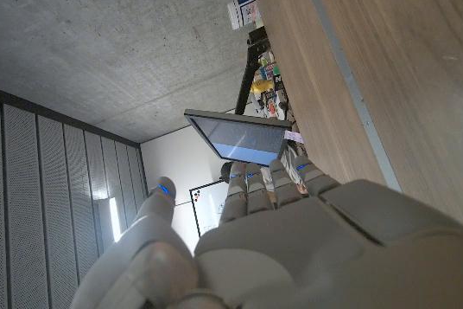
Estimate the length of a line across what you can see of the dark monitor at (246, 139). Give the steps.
Physical size ≈ 36.4 cm
Edges: (199, 134), (285, 144)
Size in pixels = √((285 − 199)² + (144 − 134)²) = 87 px
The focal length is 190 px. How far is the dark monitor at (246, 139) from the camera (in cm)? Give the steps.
Distance from the camera = focal length × physical size ÷ size in pixels = 190 × 36.4 ÷ 87 = 79.5 cm
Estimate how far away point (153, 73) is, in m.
1.481
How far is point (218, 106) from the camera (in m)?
2.272
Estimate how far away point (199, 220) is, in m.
2.075
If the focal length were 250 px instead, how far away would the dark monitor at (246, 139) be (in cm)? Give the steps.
Distance from the camera = focal length × physical size ÷ size in pixels = 250 × 36.4 ÷ 87 = 104.6 cm
